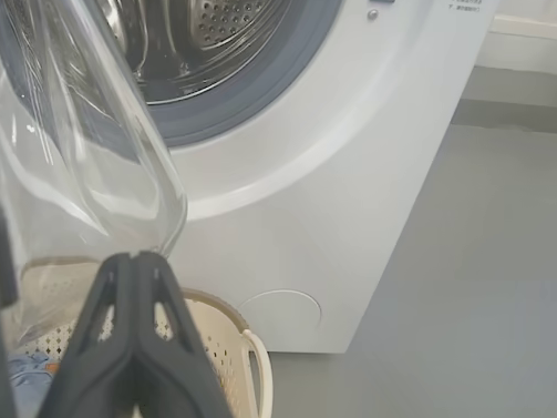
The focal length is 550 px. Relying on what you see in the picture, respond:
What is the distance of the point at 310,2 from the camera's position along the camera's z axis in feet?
1.524

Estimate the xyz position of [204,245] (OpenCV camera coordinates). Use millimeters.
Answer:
(-77, 39, 577)

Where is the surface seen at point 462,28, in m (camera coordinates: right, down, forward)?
(0.149, -0.150, 0.490)

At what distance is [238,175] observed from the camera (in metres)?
0.552

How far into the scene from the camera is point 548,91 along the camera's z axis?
1.557 m

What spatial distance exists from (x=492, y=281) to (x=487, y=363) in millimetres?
181

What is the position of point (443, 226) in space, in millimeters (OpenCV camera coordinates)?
(277, 29, 1050)

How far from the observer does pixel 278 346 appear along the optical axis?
2.273ft

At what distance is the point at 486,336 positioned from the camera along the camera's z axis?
0.840 m

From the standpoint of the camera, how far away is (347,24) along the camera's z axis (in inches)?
18.92

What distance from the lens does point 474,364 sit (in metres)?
0.791

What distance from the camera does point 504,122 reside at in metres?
1.465

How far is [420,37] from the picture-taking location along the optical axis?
48.6 centimetres
